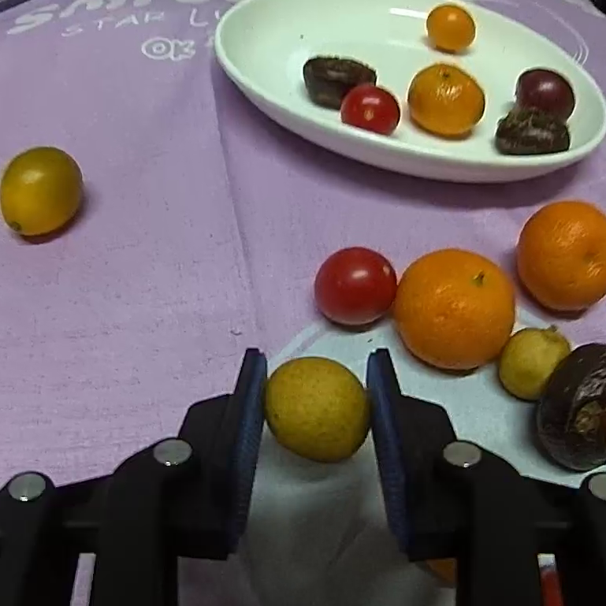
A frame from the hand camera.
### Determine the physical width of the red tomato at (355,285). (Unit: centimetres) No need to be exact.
3 centimetres

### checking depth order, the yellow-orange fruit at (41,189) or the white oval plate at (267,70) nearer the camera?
The closer one is the yellow-orange fruit.

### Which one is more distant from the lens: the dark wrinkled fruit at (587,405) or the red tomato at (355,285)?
The red tomato.

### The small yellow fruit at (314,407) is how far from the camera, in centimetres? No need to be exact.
11 centimetres or so.

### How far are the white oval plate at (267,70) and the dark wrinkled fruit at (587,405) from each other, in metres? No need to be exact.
Best guess: 0.26 metres.

